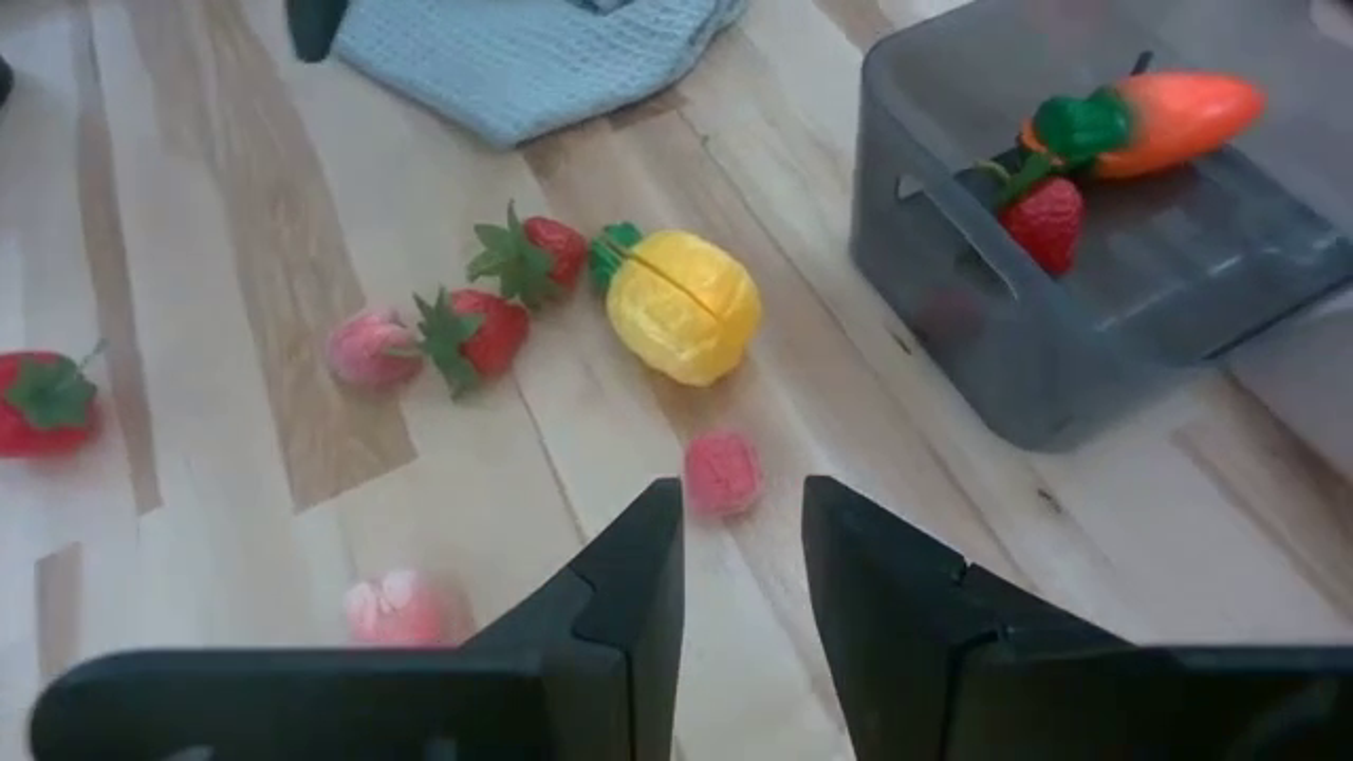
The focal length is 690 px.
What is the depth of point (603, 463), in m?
0.25
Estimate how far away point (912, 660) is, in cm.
6.7
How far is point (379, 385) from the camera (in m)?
0.27
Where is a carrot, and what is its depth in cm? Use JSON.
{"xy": [1157, 119], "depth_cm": 26.7}
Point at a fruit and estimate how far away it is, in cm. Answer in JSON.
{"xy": [683, 299], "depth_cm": 22.6}
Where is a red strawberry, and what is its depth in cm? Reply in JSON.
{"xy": [49, 413], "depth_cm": 24.0}
